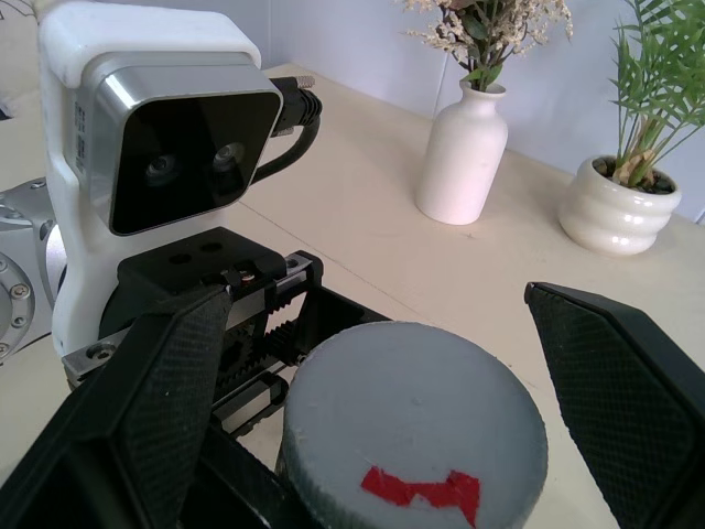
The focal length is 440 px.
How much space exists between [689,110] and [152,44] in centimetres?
49.5

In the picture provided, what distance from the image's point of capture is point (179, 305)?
77 millimetres

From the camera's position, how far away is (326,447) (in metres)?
0.067

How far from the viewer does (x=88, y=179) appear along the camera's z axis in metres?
0.093

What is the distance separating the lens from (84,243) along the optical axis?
0.107 meters

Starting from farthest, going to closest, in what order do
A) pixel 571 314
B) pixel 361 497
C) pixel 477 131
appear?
pixel 477 131 > pixel 571 314 > pixel 361 497

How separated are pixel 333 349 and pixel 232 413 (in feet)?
0.195

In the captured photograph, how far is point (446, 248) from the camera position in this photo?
45.2 cm

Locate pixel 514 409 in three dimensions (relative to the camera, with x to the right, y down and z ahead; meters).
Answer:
(0.030, 0.026, 0.077)

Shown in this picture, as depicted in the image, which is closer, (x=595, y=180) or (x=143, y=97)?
(x=143, y=97)

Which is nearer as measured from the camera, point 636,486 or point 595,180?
point 636,486

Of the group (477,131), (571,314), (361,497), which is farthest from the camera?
(477,131)

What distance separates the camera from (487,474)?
0.067 m

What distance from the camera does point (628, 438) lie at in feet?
0.217

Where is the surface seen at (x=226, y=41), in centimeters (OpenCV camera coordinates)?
(-2.7, -4.9, 9.5)

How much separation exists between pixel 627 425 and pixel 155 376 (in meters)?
0.072

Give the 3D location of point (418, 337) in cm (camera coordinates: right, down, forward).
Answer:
(1.4, 1.5, 8.8)

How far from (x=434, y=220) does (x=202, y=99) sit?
1.381 feet

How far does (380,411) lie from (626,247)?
1.631 feet

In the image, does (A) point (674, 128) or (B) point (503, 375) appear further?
(A) point (674, 128)

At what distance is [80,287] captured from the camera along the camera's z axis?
0.116 metres

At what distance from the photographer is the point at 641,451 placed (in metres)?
0.064

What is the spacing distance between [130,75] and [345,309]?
89 millimetres
